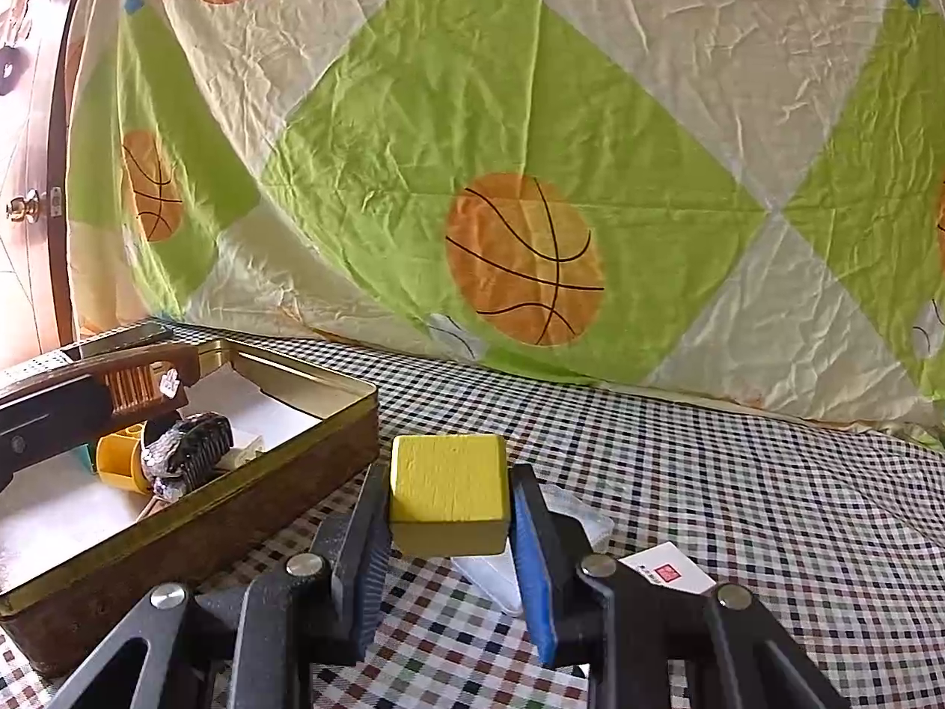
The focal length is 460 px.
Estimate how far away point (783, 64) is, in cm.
28.0
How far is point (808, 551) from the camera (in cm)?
21.5
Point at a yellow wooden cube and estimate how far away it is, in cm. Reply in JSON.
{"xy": [449, 491], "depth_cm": 10.6}
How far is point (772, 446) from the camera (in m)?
0.344
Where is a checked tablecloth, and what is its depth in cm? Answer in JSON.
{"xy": [778, 517], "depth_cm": 25.3}
